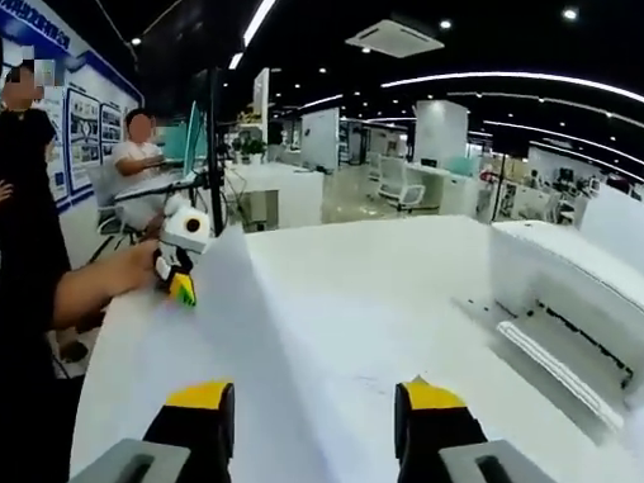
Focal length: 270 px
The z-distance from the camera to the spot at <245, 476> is 14.7 cm.
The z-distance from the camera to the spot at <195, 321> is 34.1 cm.
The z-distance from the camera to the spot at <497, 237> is 34.0 cm.
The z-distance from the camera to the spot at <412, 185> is 316.7 cm.
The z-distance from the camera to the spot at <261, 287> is 44.1 cm.
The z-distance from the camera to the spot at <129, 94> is 331.6 cm.
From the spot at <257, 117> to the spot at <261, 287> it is 336.3 cm.
